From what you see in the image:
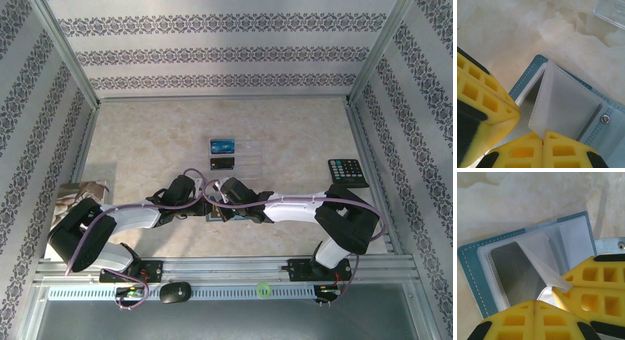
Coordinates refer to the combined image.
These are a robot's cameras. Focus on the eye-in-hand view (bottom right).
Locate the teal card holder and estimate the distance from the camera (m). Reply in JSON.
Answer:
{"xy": [472, 269], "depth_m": 0.093}

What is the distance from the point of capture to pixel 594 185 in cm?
21.3

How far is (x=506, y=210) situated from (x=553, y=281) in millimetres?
72

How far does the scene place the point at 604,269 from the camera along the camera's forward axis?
0.093m

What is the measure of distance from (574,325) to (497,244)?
7.1 centimetres

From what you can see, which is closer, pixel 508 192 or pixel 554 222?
pixel 508 192

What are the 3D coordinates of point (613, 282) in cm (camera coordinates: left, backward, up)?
(-4.3, -8.3, -1.6)

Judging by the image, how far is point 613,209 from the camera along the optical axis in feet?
0.826

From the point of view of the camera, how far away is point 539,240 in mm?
124

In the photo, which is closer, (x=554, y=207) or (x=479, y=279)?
(x=479, y=279)

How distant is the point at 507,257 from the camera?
0.103m

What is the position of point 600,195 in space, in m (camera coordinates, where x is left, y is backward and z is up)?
(-0.095, -0.223, 0.096)

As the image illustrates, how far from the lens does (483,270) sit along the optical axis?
0.096 meters

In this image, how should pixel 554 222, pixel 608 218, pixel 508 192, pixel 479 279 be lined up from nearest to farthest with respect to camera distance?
pixel 479 279 → pixel 508 192 → pixel 554 222 → pixel 608 218

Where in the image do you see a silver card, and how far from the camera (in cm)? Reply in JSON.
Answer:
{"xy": [510, 273], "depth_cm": 10.5}

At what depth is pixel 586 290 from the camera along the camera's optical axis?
0.087 m

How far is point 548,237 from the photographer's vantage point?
134 mm

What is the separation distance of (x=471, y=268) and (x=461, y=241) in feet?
0.067

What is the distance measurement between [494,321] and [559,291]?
0.045 m
